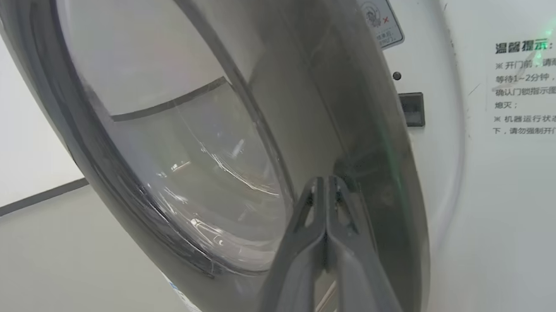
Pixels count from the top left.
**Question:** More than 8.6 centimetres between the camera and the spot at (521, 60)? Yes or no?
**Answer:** yes

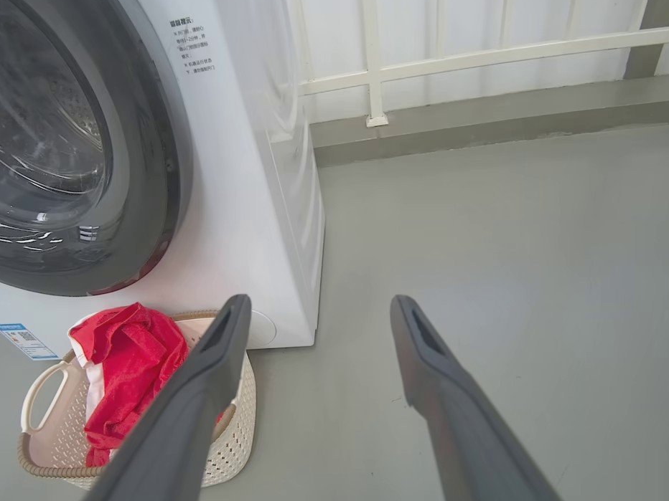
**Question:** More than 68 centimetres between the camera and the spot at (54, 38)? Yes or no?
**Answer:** no

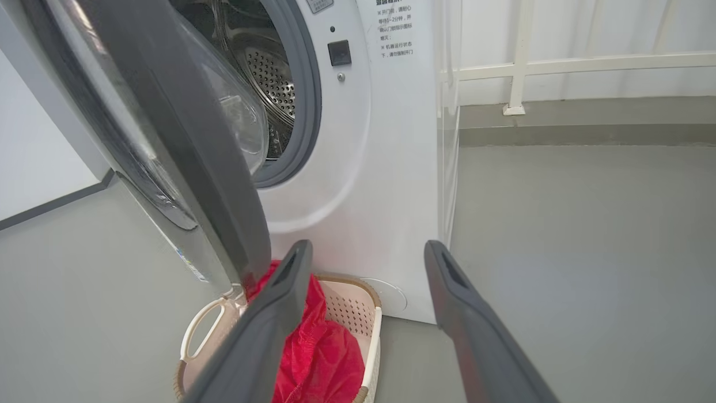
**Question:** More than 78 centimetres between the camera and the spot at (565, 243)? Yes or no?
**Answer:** no

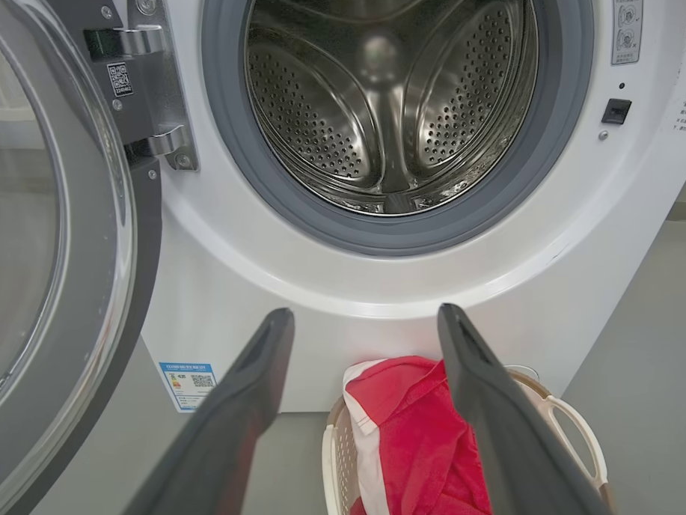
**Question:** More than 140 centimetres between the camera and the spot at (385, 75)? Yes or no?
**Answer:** no

